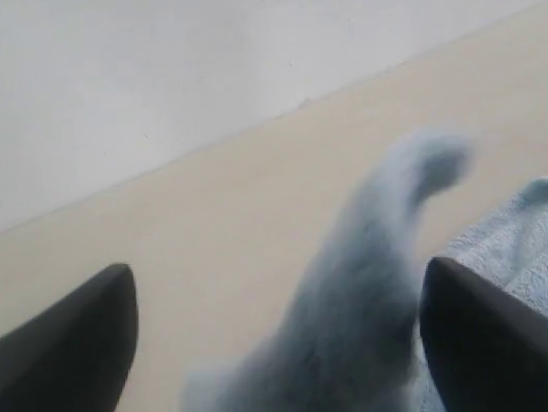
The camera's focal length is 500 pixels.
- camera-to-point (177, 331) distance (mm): 447
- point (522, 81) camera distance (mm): 639
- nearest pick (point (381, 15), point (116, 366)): point (116, 366)
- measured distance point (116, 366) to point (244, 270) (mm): 380
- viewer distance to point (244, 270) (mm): 486
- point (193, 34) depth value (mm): 592
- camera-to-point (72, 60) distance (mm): 553
